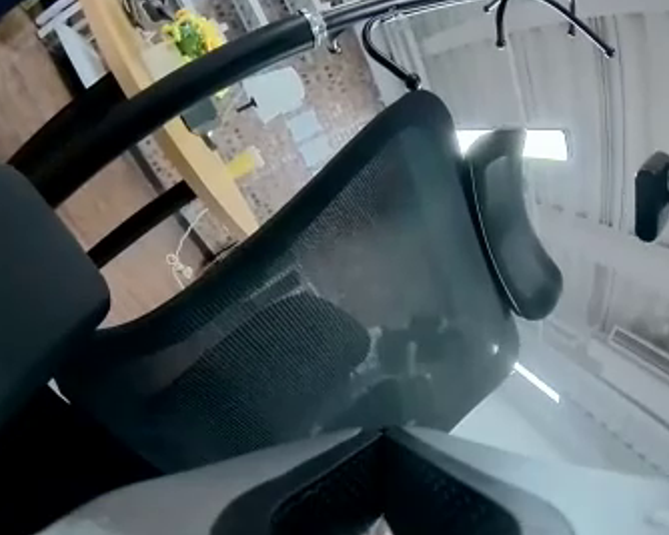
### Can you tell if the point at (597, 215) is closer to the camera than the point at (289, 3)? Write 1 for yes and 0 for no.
1

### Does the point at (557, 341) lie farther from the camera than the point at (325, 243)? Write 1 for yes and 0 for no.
1

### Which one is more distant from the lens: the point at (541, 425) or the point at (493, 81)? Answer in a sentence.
Depth comparison of the point at (541, 425) and the point at (493, 81): the farther is the point at (541, 425).

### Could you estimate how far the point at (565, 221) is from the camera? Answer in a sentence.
The point at (565, 221) lies at roughly 6.2 feet from the camera.

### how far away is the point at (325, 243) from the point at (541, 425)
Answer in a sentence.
Measured point to point, the point at (541, 425) and the point at (325, 243) are 12.7 feet apart.

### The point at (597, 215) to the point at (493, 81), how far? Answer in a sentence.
The straight-line distance between the point at (597, 215) and the point at (493, 81) is 3.9 feet.

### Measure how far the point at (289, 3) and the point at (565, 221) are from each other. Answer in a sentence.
Measured point to point, the point at (289, 3) and the point at (565, 221) are 8.9 feet apart.

